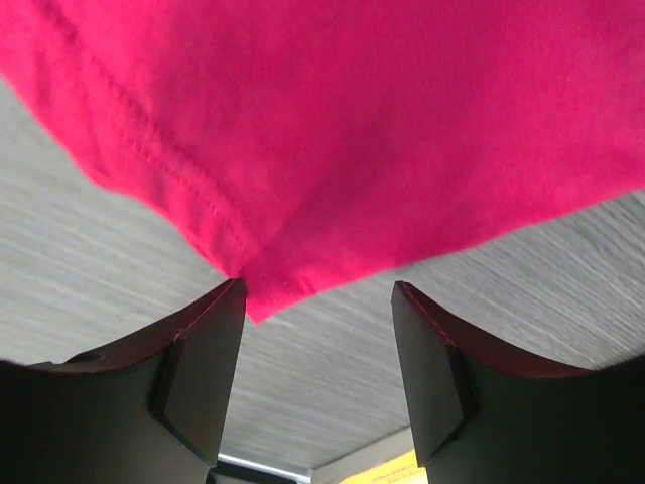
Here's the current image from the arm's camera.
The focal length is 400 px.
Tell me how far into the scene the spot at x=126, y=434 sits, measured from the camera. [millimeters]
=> 63 millimeters or so.
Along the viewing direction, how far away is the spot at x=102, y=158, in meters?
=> About 0.122 meters from the camera.
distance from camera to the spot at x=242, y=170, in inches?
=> It's about 4.9 inches away.
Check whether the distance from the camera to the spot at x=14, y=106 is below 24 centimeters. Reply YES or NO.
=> YES
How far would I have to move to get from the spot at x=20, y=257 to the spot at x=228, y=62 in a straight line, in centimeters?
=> Roughly 12.3 centimeters in a straight line.
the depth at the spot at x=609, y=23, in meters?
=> The camera is 0.093 meters from the spot at x=609, y=23.
